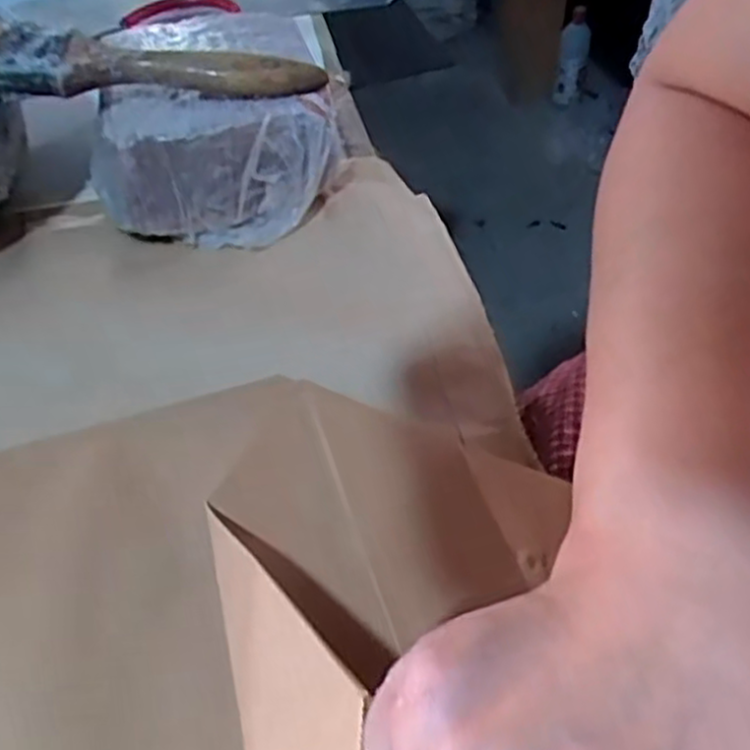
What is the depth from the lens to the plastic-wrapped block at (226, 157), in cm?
40.4
